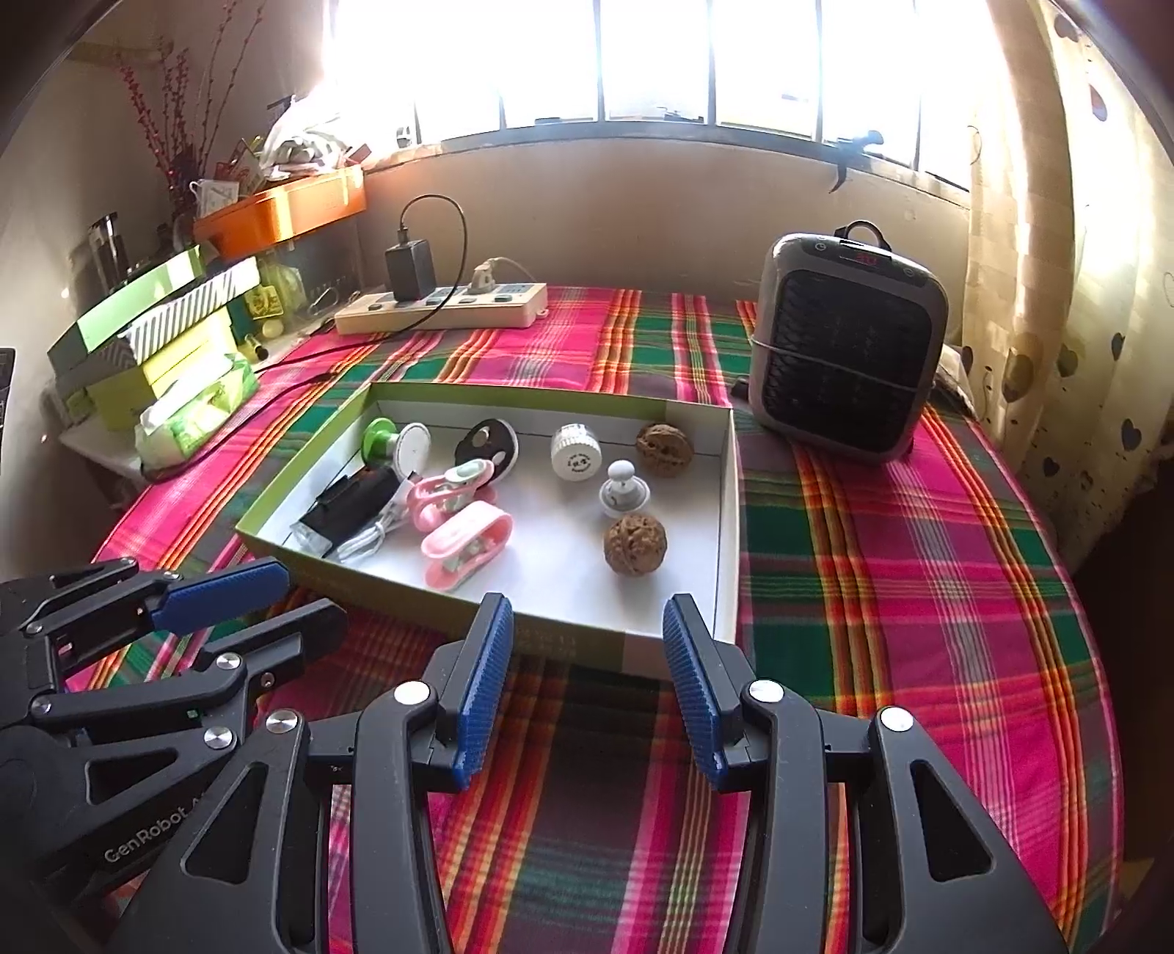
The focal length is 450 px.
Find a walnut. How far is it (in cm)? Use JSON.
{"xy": [633, 541], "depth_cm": 18.9}
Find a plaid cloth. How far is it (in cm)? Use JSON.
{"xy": [915, 584], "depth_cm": 18.5}
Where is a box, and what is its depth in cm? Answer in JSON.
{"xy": [564, 577], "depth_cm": 20.4}
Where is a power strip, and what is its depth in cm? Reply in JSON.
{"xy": [511, 306], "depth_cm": 41.3}
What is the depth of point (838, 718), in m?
0.071
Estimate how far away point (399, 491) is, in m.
0.226
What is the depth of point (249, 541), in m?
0.185
